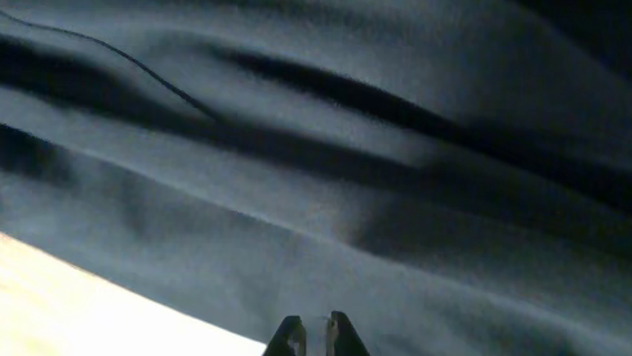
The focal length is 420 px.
Between the point at (41, 108) and the point at (186, 39), the one more in the foreground is the point at (186, 39).
The point at (117, 100) sits 0.147 m from the camera.
The camera sees the point at (481, 199) at a depth of 0.112 m.
The estimated depth of the point at (506, 113) from the camera is 0.105 m.
As for the point at (486, 208) and the point at (118, 249), the farther away is the point at (118, 249).
